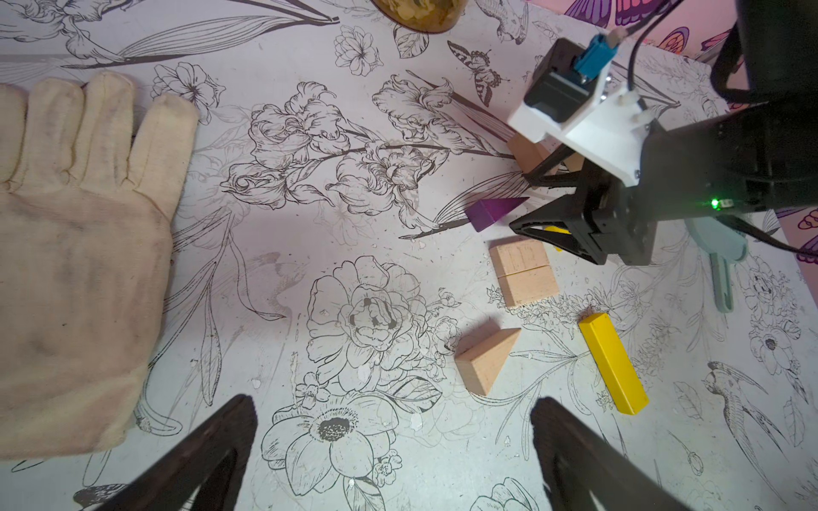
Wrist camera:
To get my fingers lined up with the short yellow bar at [626, 389], which way and how far do I move sideways? Roughly is fine.
The arm's lateral step to align the jaws with the short yellow bar at [626, 389] is 23 cm right.
How far is it, along the gripper's heading, from the fingertips to the short yellow bar at [626, 389]? Roughly is fine.
Along the tool axis, the short yellow bar at [626, 389] sits beyond the tool tip by 14 cm.
